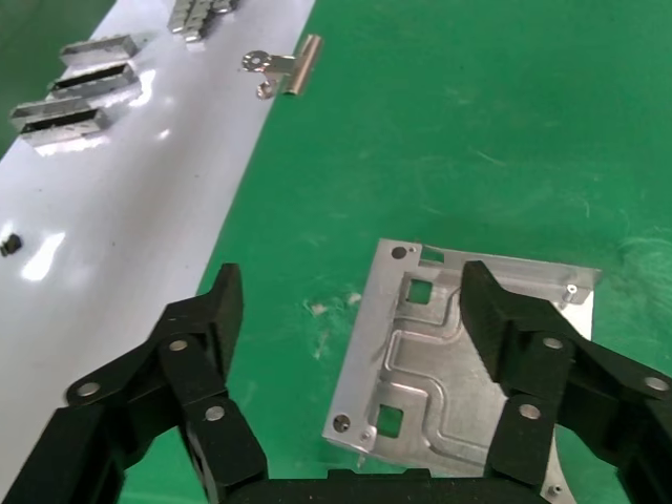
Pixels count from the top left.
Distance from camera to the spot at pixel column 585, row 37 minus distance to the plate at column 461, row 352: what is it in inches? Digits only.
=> 4.7
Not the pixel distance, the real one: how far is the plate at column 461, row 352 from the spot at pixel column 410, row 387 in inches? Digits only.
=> 1.3
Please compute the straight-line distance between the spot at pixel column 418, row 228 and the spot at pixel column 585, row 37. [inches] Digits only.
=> 8.4
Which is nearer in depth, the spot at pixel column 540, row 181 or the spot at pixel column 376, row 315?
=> spot at pixel column 376, row 315
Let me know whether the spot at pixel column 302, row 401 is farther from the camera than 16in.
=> No
